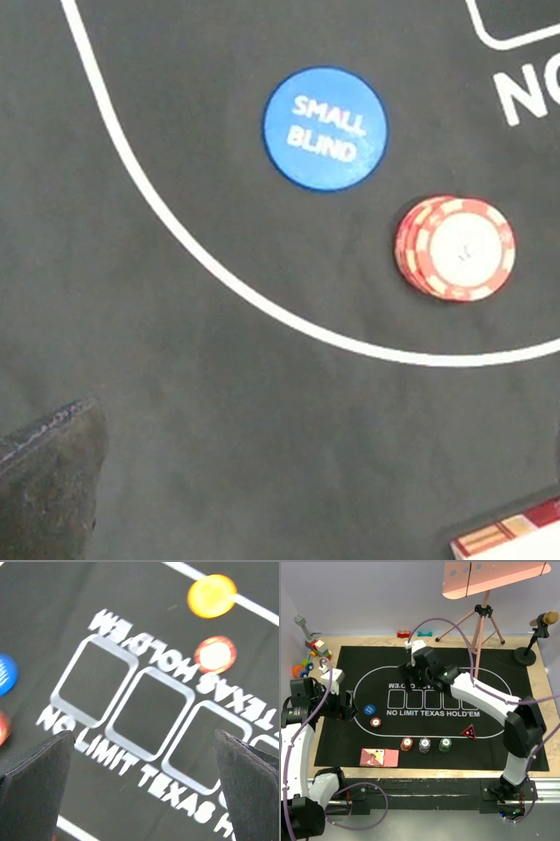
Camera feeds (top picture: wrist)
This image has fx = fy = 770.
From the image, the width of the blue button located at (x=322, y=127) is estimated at 49 millimeters.
